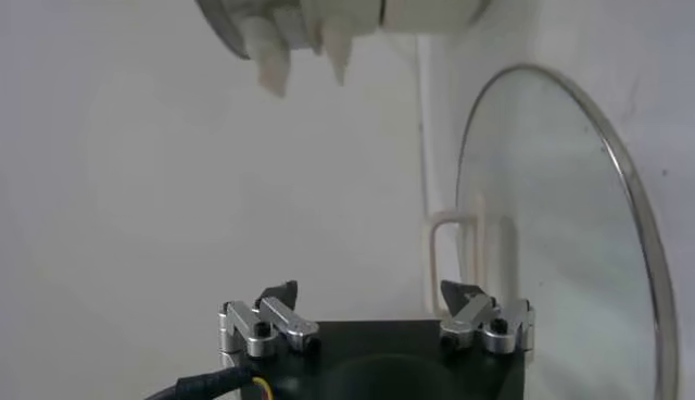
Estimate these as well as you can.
The distance from the camera to the point at (x=397, y=337) comes out to 16 cm.
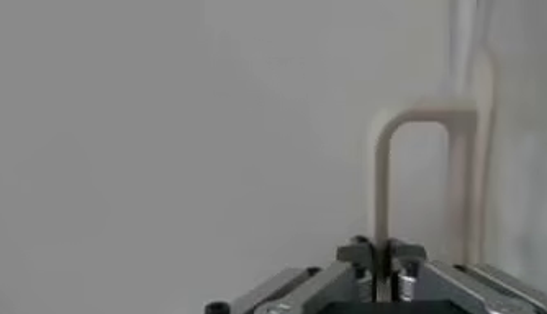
The distance from the camera to the point at (x=22, y=10) comes out to 57 cm.
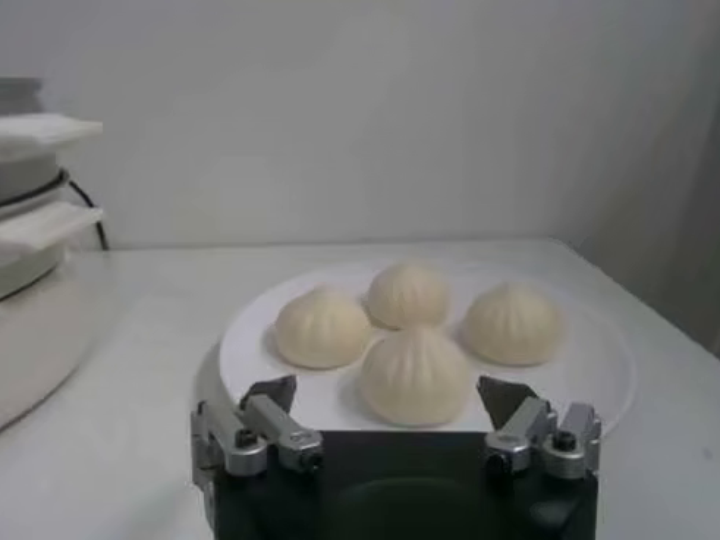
The distance from the camera to the point at (x=484, y=192) comes out to 66 cm.
